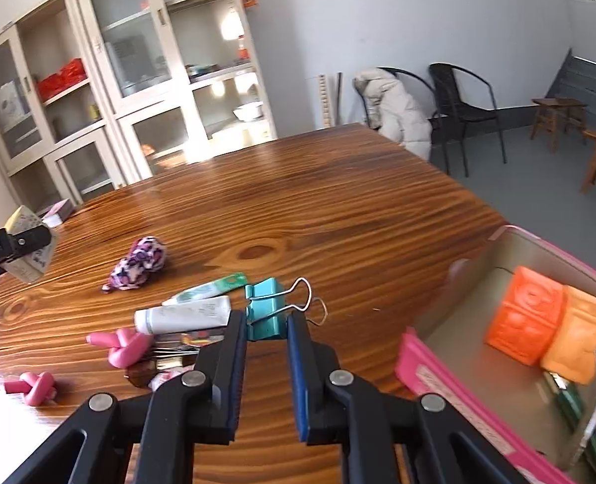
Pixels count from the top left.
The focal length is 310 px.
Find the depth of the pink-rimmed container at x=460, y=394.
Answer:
5.9 inches.
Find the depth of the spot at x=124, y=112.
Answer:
51.7 inches.
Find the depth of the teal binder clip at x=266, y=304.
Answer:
5.0 inches.
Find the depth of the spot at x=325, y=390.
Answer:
3.0 inches.
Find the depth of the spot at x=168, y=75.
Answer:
52.5 inches.
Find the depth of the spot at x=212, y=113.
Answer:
63.0 inches.
